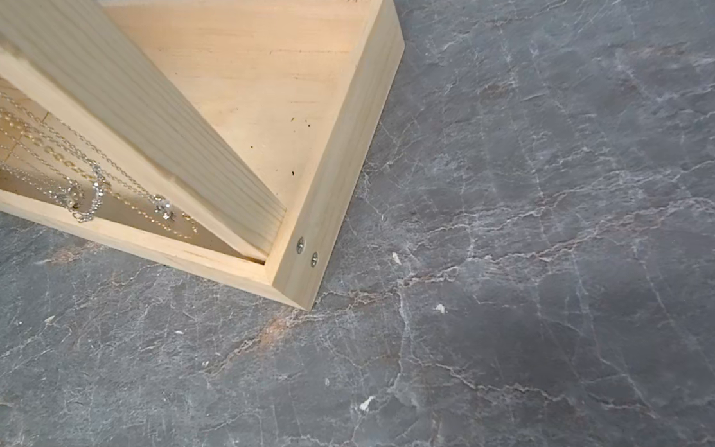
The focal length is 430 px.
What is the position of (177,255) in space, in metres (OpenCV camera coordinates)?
(-0.081, 0.014, 0.192)

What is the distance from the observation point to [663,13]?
21.0cm

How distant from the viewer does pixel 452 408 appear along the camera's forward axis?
0.164m

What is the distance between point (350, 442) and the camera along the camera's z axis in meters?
0.170

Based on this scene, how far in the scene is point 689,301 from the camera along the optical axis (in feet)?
0.511

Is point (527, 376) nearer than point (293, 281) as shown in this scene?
Yes

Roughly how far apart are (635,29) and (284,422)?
233mm

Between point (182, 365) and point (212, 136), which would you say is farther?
point (182, 365)

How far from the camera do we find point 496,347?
0.554 ft

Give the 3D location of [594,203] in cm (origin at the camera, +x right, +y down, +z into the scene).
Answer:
(9.8, -0.7, 18.1)

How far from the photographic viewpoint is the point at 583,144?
0.194 m

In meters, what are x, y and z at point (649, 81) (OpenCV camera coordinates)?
(0.129, -0.058, 0.197)

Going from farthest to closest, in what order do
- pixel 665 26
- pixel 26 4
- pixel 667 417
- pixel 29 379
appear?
pixel 29 379 → pixel 665 26 → pixel 667 417 → pixel 26 4

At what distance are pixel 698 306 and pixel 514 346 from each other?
0.064 metres

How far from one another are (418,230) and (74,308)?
0.674 feet

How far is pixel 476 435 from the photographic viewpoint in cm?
15.8

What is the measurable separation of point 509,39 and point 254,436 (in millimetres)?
221

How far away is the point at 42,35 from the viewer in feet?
0.338

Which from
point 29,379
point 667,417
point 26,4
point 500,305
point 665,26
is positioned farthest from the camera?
point 29,379

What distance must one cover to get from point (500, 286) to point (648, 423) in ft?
0.212

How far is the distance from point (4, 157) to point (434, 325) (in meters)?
0.355

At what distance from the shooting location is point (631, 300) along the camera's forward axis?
0.162m

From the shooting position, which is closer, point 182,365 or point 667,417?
point 667,417
